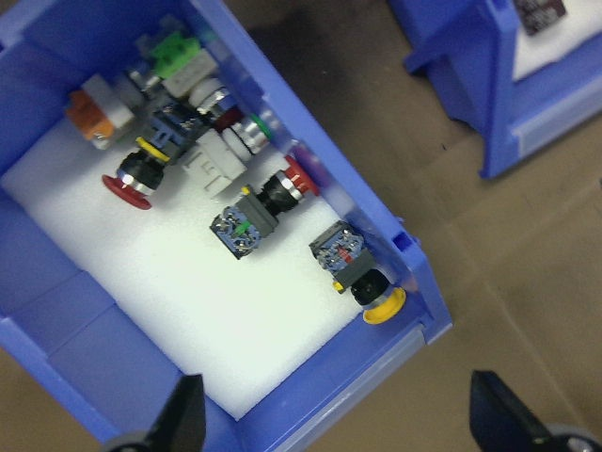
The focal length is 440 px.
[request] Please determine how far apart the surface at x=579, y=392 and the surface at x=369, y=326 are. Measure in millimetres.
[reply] 238 mm
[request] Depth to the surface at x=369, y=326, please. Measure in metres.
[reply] 0.346 m
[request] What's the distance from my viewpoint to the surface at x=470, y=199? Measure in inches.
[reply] 15.3 in
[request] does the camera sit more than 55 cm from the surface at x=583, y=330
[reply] no
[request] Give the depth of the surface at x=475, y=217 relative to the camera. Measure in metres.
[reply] 0.390 m
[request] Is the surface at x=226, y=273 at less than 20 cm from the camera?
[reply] no
